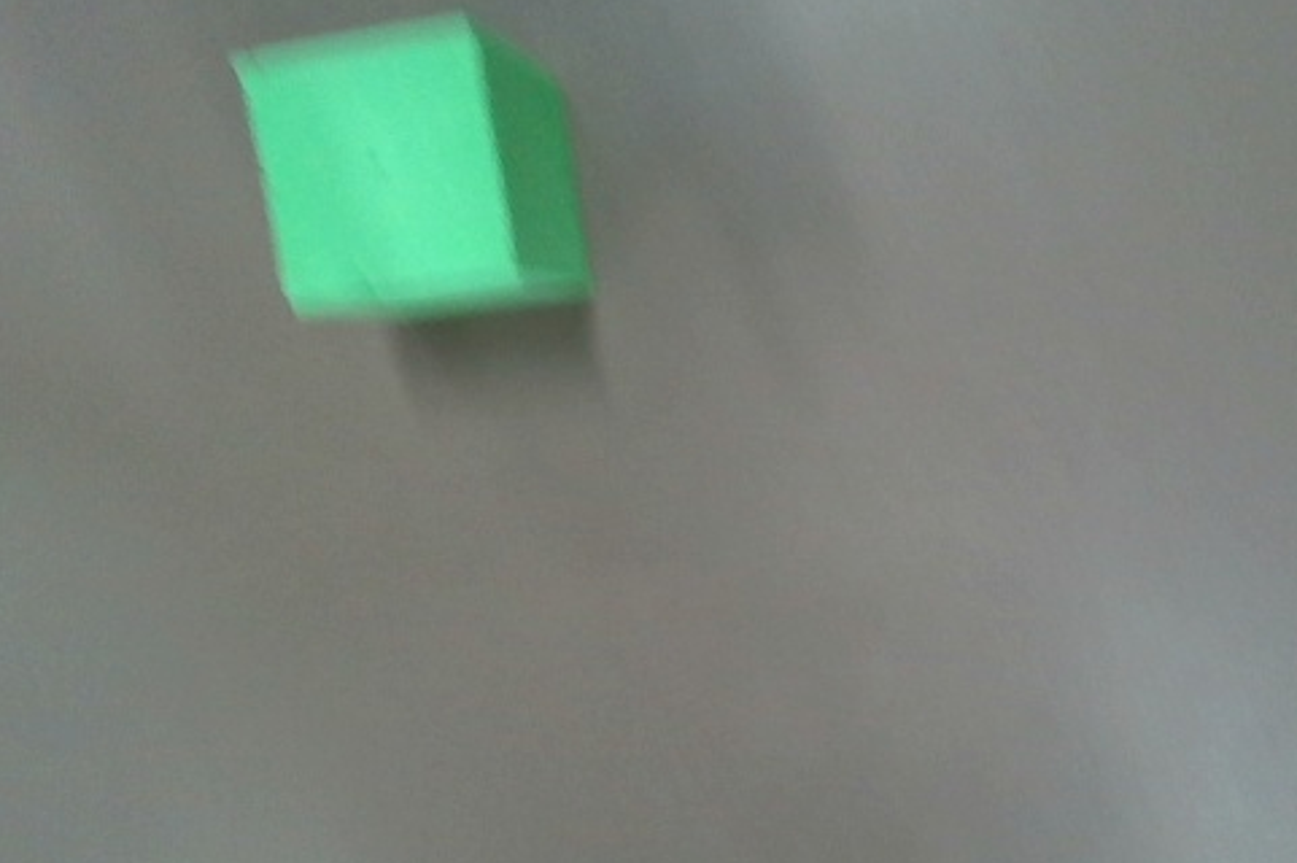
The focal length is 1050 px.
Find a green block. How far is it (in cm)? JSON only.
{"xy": [411, 141], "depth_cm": 25.2}
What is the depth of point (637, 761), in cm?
34.9
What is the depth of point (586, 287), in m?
0.31
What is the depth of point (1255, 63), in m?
0.28
